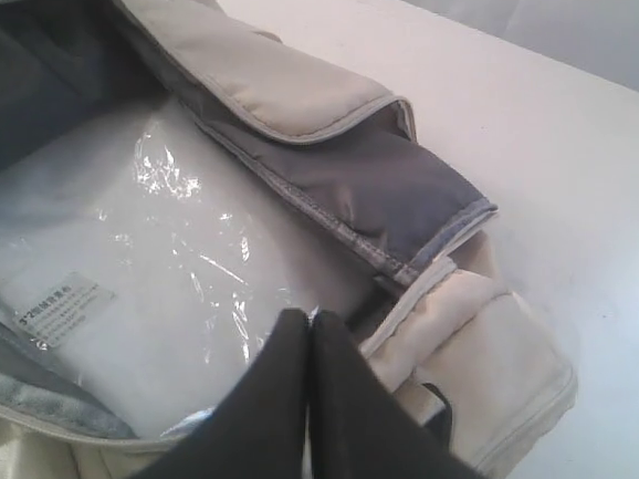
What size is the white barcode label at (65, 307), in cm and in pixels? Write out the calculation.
Physical size ≈ 4.4 cm
Edges: (33, 334), (96, 283)
Apparent size = √((96 − 33)² + (334 − 283)²) = 81 px
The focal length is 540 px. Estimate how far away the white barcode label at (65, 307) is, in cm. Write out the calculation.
Depth = focal length × physical size / apparent size = 540 × 4.4 / 81 = 29.3 cm
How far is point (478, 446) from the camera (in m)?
0.236
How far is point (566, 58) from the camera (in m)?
0.743
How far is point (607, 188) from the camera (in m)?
0.548
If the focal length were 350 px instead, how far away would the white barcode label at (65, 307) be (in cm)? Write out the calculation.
Depth = focal length × physical size / apparent size = 350 × 4.4 / 81 = 19.0 cm
